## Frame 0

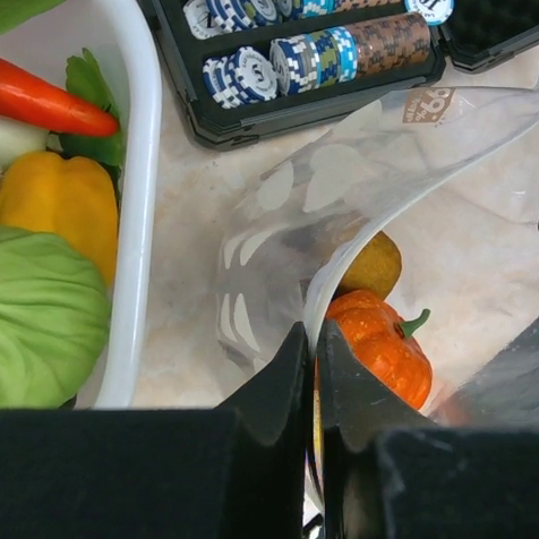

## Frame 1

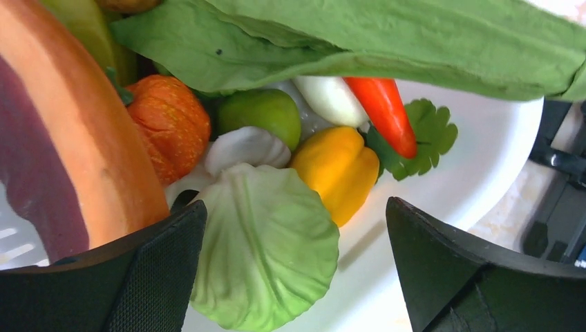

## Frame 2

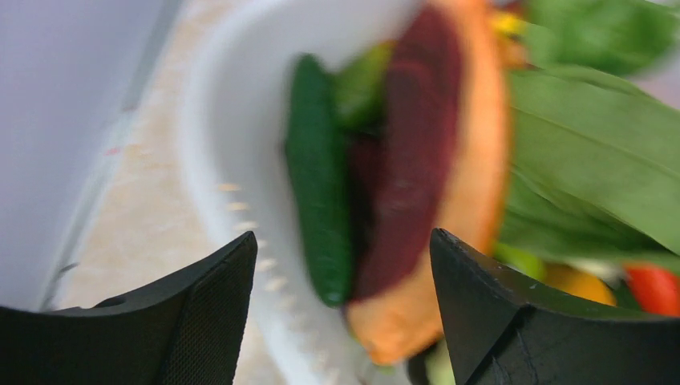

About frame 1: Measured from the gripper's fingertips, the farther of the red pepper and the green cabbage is the red pepper.
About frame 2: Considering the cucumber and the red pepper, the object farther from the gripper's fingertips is the red pepper.
